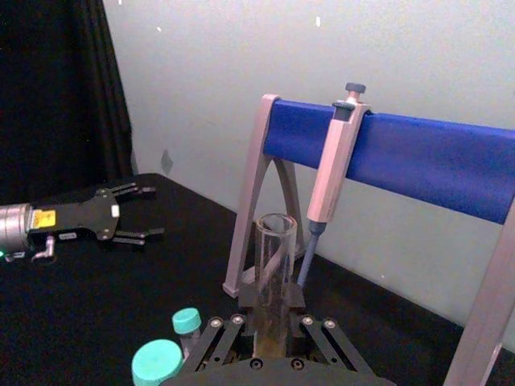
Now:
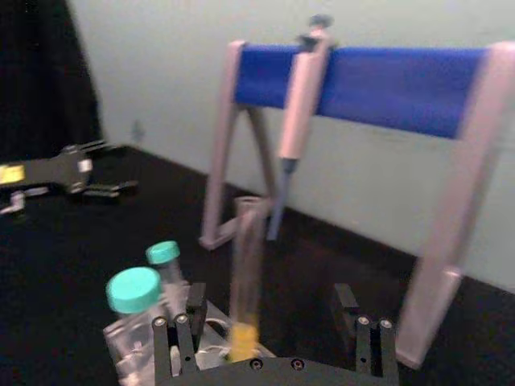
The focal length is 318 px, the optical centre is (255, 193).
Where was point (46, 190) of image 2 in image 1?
[76, 235]
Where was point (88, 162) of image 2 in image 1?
[117, 207]
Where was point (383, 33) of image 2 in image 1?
[419, 92]
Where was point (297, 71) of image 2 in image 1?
[328, 137]
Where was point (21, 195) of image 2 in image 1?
[52, 241]
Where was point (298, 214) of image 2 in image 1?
[325, 261]
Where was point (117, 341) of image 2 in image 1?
out of view
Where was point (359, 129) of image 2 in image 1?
hidden
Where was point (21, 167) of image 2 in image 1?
[53, 212]
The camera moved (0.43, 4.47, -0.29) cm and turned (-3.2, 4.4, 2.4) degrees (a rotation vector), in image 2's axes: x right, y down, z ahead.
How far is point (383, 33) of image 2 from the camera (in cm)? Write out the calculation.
In image 1: (419, 92)
Lens distortion: small
With the camera's turn undone = (419, 92) rotated by (3.2, -4.4, -2.4) degrees = (387, 70)
Disparity in y = 70 - 33 = 37 px
Pixels from centre = 70 - 193 = -123 px
Depth = (focal length * move down - pixels from centre * move ahead) / disparity = (318 * 4.47 - (-123) * (-0.29)) / 37 = (1421.46 - 35.67) / 37 = 1385.79 / 37 = 37.5 cm
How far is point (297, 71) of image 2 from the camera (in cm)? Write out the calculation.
In image 1: (328, 137)
Lens distortion: small
With the camera's turn undone = (328, 137) rotated by (3.2, -4.4, -2.4) degrees = (301, 117)
Disparity in y = 117 - 71 = 46 px
Pixels from centre = 117 - 193 = -76 px
Depth = (focal length * move down - pixels from centre * move ahead) / disparity = (318 * 4.47 - (-76) * (-0.29)) / 46 = (1421.46 - 22.04) / 46 = 1399.42 / 46 = 30.4 cm
